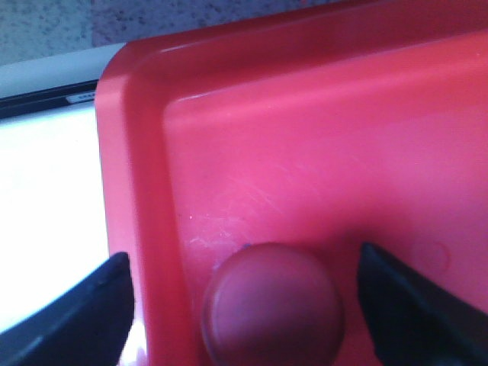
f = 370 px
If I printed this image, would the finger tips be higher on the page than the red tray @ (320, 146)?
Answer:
No.
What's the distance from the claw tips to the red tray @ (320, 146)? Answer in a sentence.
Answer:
I'd put it at 9.4cm.
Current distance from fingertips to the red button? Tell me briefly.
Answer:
Approximately 2.0cm.
